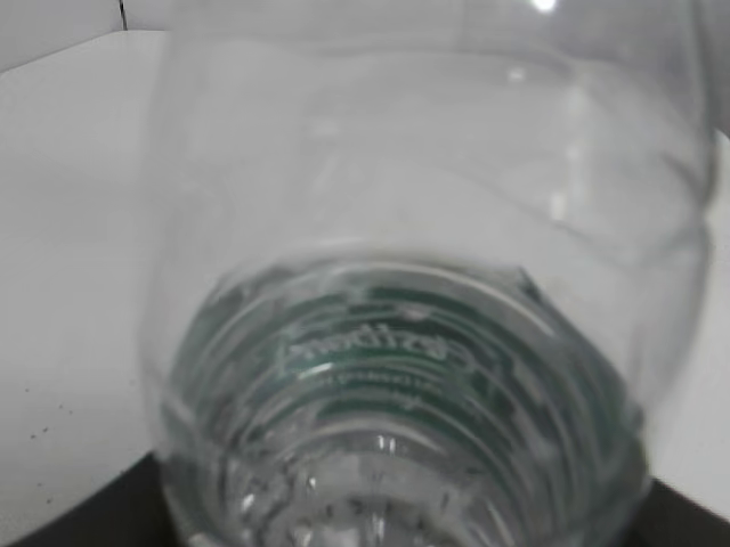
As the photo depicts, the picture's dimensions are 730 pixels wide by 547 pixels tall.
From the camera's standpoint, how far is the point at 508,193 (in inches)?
12.68

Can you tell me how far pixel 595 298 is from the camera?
24.5cm

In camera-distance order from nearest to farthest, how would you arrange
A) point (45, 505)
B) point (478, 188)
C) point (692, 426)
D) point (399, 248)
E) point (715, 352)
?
point (45, 505) < point (692, 426) < point (715, 352) < point (399, 248) < point (478, 188)

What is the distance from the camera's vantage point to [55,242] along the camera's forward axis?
26.4cm

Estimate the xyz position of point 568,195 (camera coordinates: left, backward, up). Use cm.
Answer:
(-11.7, -32.5, 3.4)

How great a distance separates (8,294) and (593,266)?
0.26 meters

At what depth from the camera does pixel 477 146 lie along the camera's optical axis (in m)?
0.37

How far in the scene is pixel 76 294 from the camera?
232 millimetres

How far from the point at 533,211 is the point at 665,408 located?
5.30 inches

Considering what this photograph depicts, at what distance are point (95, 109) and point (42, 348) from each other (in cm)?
26.3

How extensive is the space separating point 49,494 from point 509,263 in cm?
19.9

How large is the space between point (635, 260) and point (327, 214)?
153 millimetres

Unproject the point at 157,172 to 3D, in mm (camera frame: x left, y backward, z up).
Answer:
(120, -327, 48)

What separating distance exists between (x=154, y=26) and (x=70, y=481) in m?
0.61

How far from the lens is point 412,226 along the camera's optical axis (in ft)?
0.95

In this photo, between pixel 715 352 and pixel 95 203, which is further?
pixel 95 203

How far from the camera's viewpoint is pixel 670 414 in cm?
19.6

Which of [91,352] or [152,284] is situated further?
[152,284]

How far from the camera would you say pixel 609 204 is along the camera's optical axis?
0.32m

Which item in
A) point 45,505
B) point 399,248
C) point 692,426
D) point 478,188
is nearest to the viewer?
point 45,505

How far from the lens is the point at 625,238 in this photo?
0.948 feet

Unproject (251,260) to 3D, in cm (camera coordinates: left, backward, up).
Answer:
(5.2, -25.6, -0.3)

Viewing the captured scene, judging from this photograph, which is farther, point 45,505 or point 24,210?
point 24,210
